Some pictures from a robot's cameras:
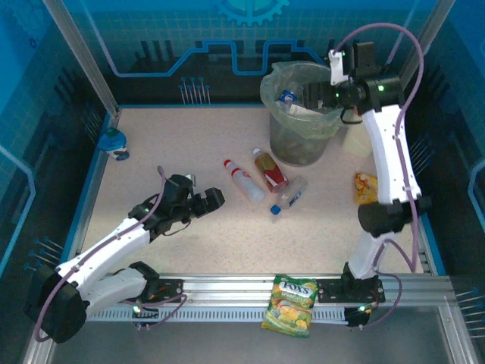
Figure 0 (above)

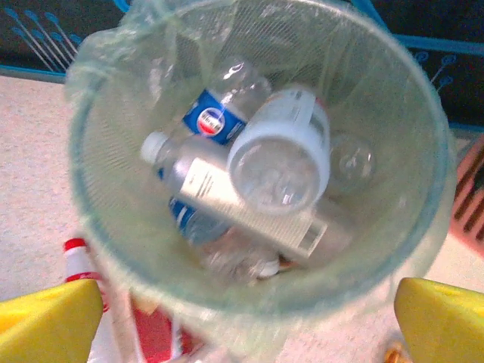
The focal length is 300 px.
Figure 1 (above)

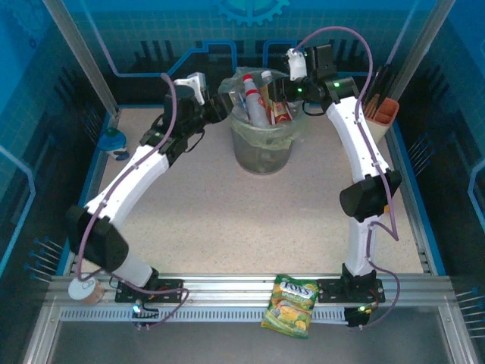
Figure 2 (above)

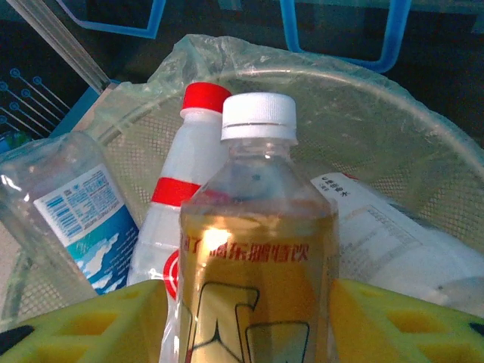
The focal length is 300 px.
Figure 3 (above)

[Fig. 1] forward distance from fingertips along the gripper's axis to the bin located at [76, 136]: 5.3 inches
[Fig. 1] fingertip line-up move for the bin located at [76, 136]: 4.8 inches left and 0.4 inches up
